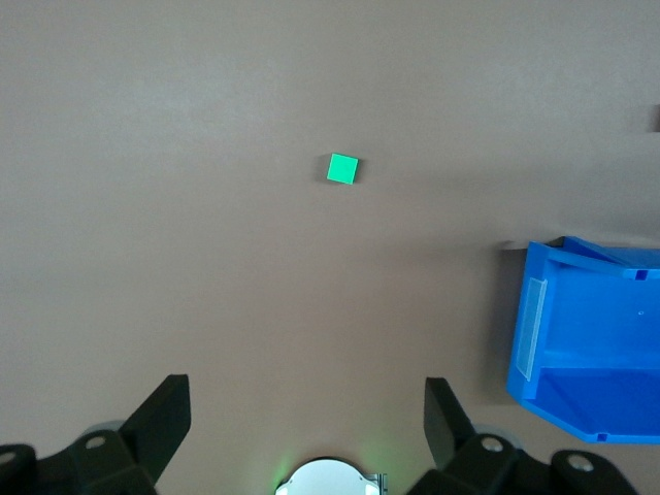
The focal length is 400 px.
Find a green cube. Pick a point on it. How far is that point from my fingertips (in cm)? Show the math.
Where the fingertips would meet: pixel (308, 403), depth ≈ 16.4 cm
Green cube: pixel (342, 169), depth ≈ 54.8 cm
Ahead = object depth - fingertip depth = 54.8 - 16.4 = 38.4 cm
Right of the fingertips ≈ 2.4 cm
Down from the fingertips ≈ -17.5 cm
Distance = sqrt(ahead^2 + right^2 + down^2) = sqrt(38.4^2 + 2.4^2 + (-17.5)^2) = 42.3 cm
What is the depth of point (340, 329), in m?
0.632
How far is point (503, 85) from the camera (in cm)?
53.8
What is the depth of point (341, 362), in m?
0.646
